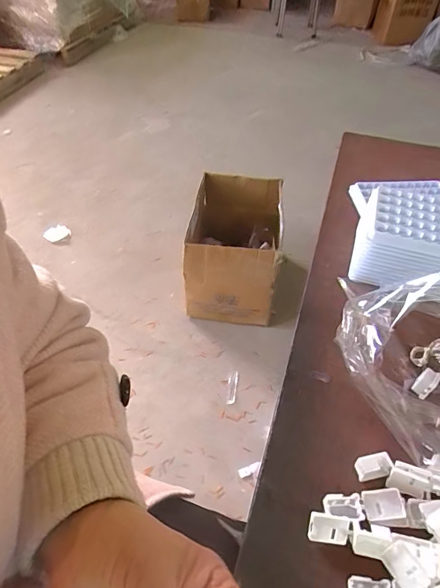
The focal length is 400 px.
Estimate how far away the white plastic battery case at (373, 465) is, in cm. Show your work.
Edges: (355, 471), (393, 463)
True size ≈ 3.0 cm
Size in the image = √((393 − 355)² + (471 − 463)²) = 39 px
Distance from the camera = focal length × true size / size in the image = 400 × 3.0 / 39 = 30.8 cm
